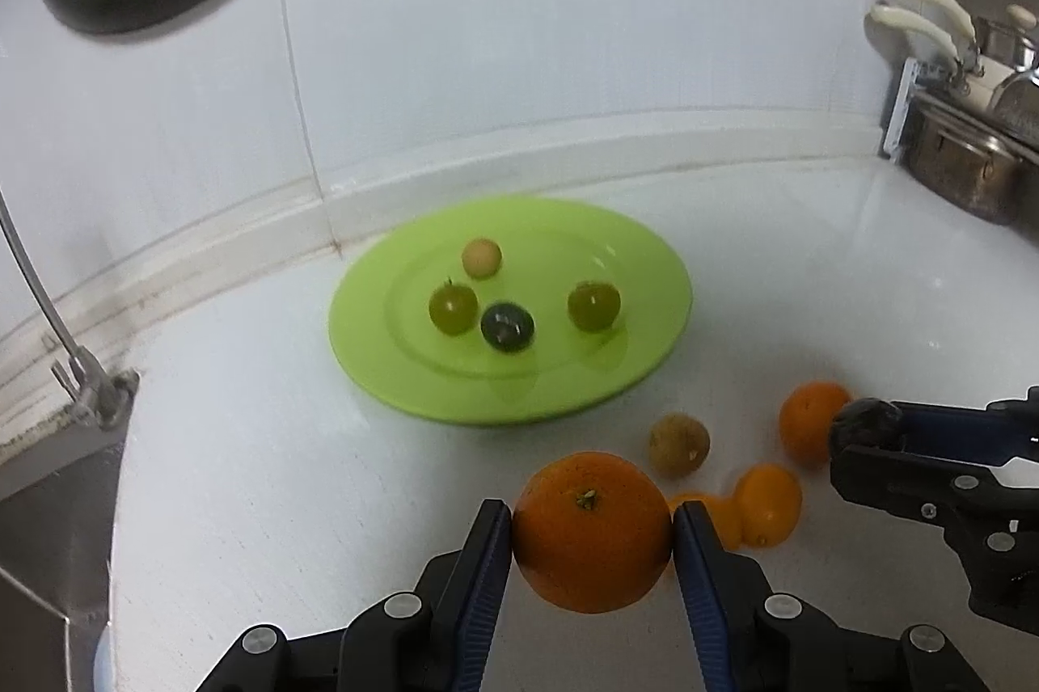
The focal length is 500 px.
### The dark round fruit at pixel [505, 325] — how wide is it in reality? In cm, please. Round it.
3

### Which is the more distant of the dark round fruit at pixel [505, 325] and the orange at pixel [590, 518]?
dark round fruit

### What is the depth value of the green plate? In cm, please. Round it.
27

